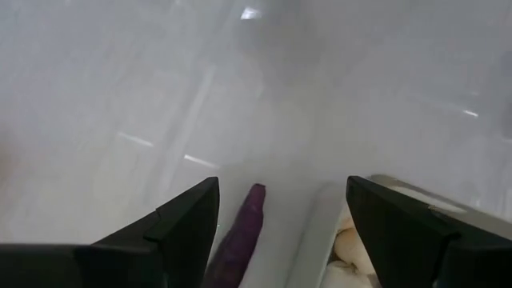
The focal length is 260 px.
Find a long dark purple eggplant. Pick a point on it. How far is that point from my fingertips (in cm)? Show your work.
Where the fingertips would meet: pixel (282, 192), depth: about 11.0 cm
Long dark purple eggplant: pixel (226, 269), depth: about 20.7 cm
Ahead = object depth - fingertip depth = 20.7 - 11.0 = 9.7 cm
Right of the fingertips: about -3.5 cm
Down from the fingertips: about 7.9 cm
Straight-line distance = sqrt(ahead^2 + right^2 + down^2) = sqrt(9.7^2 + (-3.5)^2 + 7.9^2) = 13.0 cm
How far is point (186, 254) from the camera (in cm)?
7.2
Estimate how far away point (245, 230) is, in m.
0.216
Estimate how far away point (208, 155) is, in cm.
24.5
